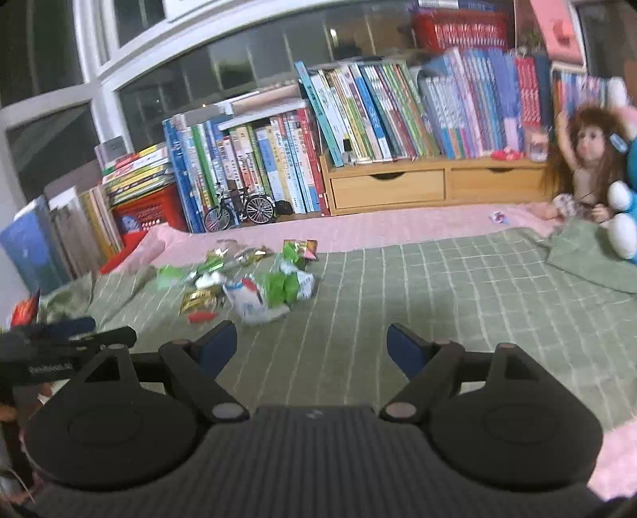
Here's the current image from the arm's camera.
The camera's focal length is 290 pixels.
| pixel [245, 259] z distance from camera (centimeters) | 48.5 |
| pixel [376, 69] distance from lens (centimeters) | 51.2 |
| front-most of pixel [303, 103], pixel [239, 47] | pixel [303, 103] |
